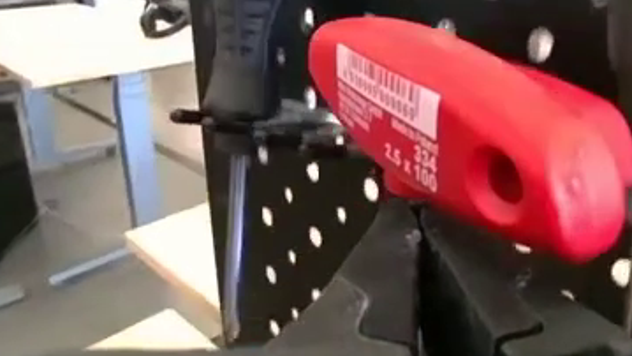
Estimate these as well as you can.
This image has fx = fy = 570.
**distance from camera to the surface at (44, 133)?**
3037 mm

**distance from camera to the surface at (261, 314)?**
238 mm

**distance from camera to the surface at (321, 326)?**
63 mm

